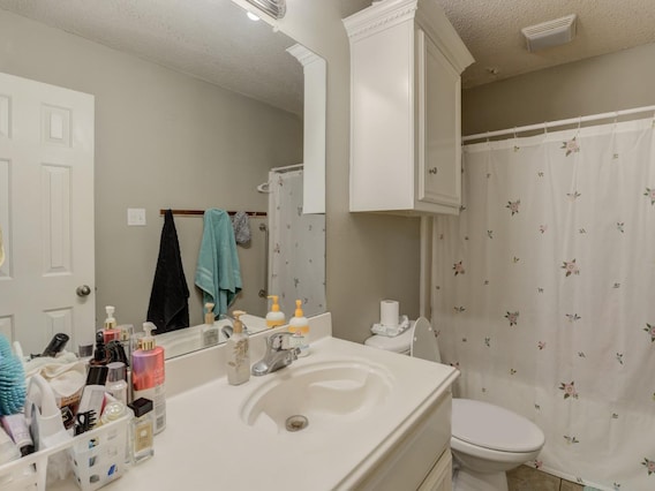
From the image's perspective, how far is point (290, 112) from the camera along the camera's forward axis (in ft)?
4.05

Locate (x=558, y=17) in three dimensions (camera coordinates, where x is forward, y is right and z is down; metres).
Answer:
(1.64, 1.09, -1.08)

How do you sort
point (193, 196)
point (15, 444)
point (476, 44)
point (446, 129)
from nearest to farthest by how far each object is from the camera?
point (15, 444) → point (193, 196) → point (446, 129) → point (476, 44)

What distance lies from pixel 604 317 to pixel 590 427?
1.85ft

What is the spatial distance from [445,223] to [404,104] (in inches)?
41.6

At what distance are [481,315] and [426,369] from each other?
3.94 ft

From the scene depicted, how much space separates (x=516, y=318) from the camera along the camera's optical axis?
1933 millimetres

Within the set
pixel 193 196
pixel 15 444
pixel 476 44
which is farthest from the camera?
pixel 476 44

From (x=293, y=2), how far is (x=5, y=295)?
3.94ft

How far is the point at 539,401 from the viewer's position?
1.87m

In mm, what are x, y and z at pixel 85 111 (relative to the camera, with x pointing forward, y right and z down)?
(746, -532, -296)

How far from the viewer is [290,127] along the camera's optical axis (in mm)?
1233

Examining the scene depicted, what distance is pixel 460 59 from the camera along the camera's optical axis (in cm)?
161

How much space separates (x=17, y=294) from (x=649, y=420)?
7.99 ft

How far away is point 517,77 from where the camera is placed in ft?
7.27

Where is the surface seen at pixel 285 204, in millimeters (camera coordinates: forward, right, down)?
(1220, -151, -146)

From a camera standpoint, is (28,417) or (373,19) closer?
(28,417)

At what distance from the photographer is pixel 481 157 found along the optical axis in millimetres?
2029

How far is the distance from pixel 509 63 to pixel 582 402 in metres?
1.93

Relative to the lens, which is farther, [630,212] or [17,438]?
[630,212]

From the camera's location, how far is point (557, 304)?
1817 mm

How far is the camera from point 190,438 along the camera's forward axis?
0.66 meters

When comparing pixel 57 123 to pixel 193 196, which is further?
pixel 193 196
